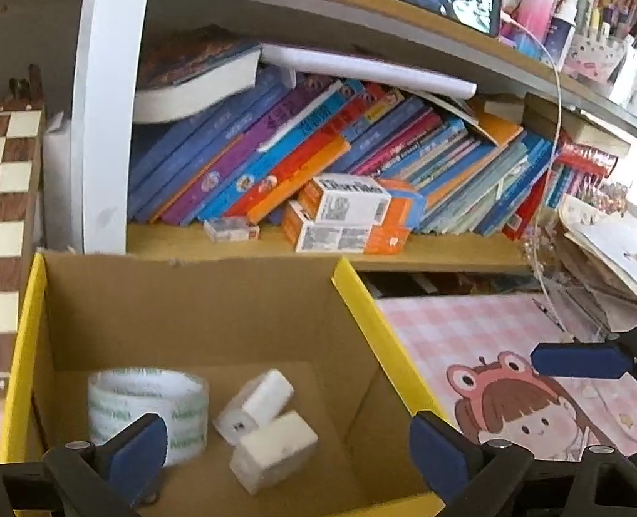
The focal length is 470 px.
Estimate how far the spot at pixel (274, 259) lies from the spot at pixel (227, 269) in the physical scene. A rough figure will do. 0.04 m
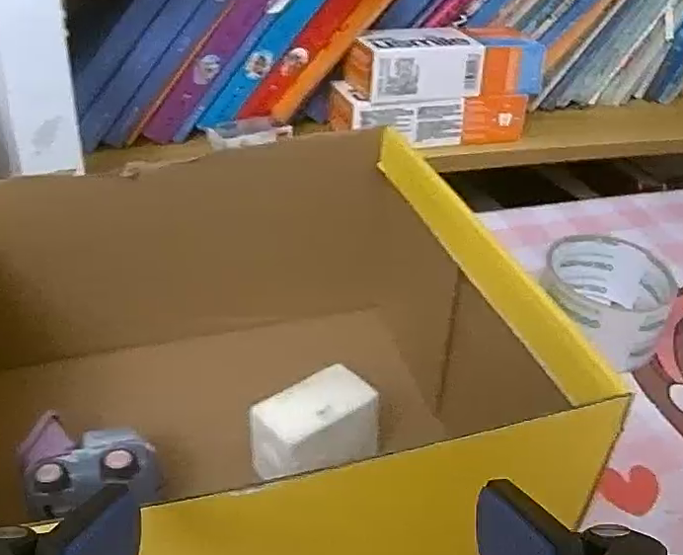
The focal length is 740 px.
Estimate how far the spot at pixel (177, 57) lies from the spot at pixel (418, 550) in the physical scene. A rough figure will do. 0.40 m
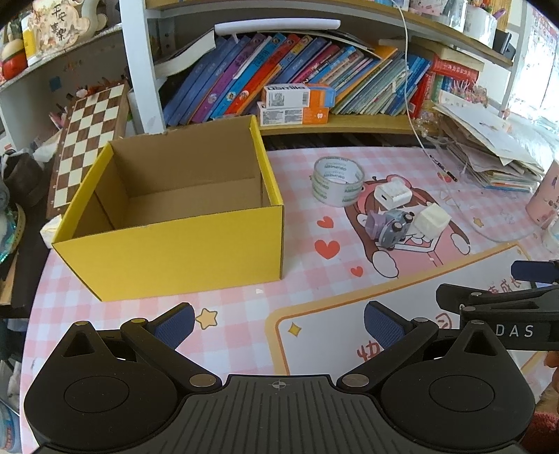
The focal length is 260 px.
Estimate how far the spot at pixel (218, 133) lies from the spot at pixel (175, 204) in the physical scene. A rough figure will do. 0.13 m
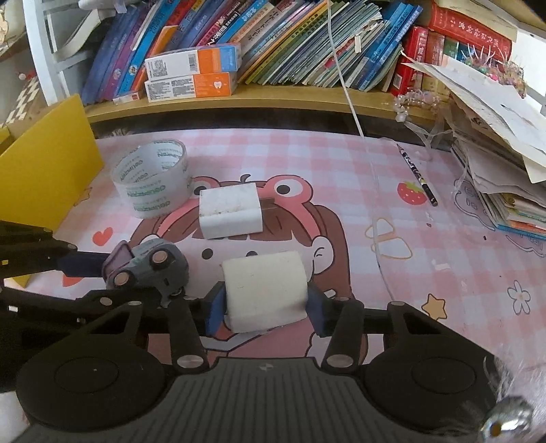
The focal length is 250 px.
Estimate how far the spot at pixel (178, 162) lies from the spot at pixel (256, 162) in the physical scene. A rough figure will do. 0.10 m
